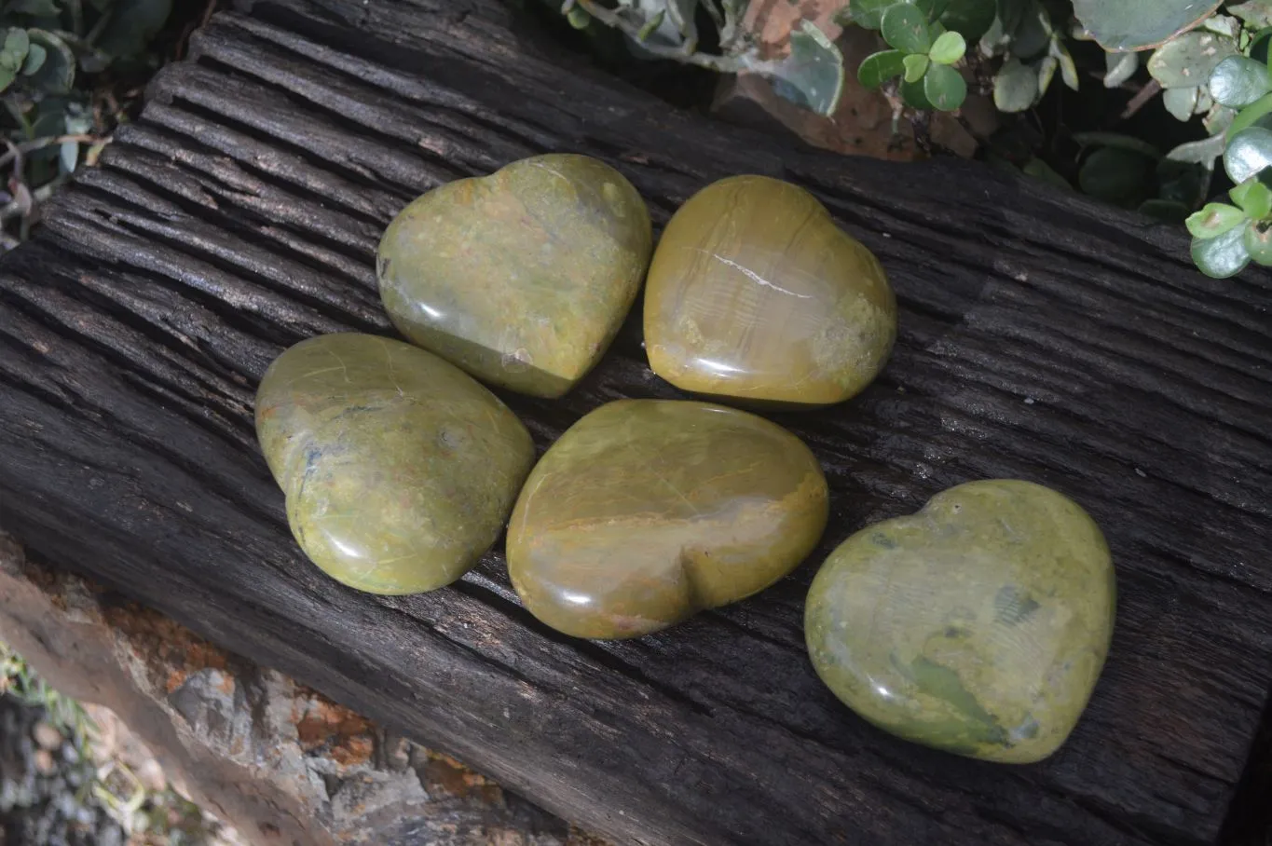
Quick one: is the green leaf at column 811, row 70 under 1 cm wide?
no
What is the longest dimension of the polished gemstone heart at column 661, row 517?
7.4 cm
distance from camera to the small round leaf at column 1189, row 59?
43.3 cm
